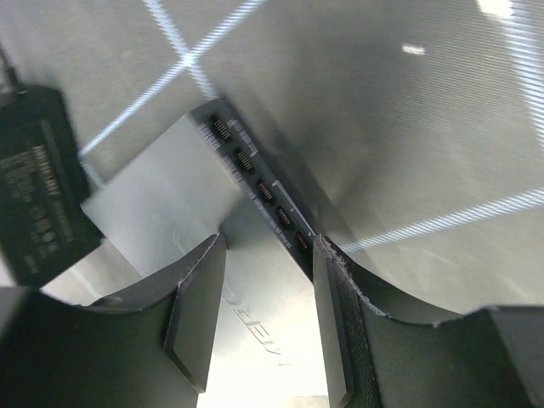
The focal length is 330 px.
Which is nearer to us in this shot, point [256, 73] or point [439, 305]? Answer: point [256, 73]
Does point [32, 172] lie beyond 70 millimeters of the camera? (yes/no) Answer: yes
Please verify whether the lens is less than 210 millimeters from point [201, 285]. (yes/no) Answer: yes
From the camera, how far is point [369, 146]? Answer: approximately 131 millimeters
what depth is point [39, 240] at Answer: approximately 181 millimeters
